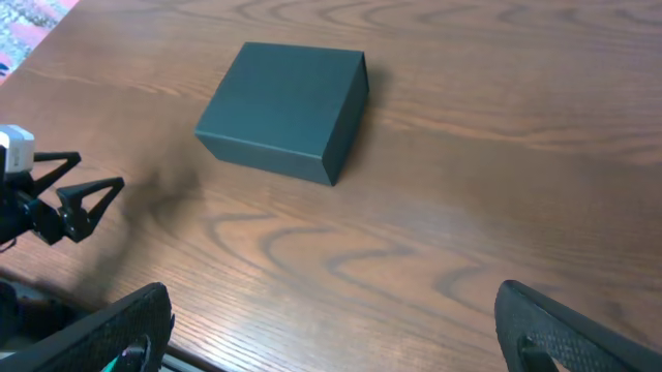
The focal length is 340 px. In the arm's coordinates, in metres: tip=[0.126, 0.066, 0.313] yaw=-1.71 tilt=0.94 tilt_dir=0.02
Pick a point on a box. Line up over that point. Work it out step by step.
Box: pixel (276, 127)
Spot straight below the gripper: (389, 350)
Error right in the image ≈ -0.122 m
Error up in the image ≈ 0.264 m
Image right, in the arm's axes = (cos(yaw), sin(yaw)) = (cos(-1.71), sin(-1.71)) = (-0.139, -0.990)
Image up, in the arm's axes = (-sin(yaw), cos(yaw)) = (0.990, -0.139)
Move = error right × image right + error up × image up = -0.122 × (-0.139, -0.990) + 0.264 × (0.990, -0.139) = (0.278, 0.084) m
Goal = tip + move = (0.126, 0.066) + (0.278, 0.084) = (0.404, 0.150) m
Distance to move = √(0.278² + 0.084²) = 0.290 m
Lined up already (within 0.02 m)? 0.290 ≥ 0.02, so no
